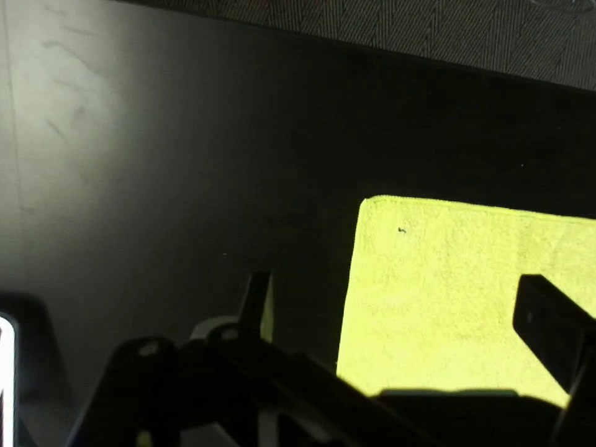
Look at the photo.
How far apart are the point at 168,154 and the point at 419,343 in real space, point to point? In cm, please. Around 34.1 centimetres
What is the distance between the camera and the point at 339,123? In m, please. Around 0.417 metres
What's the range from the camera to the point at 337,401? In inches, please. Around 3.3 inches
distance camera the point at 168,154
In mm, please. Around 434 millimetres
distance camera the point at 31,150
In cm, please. Around 43.4 centimetres
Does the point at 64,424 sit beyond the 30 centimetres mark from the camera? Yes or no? Yes
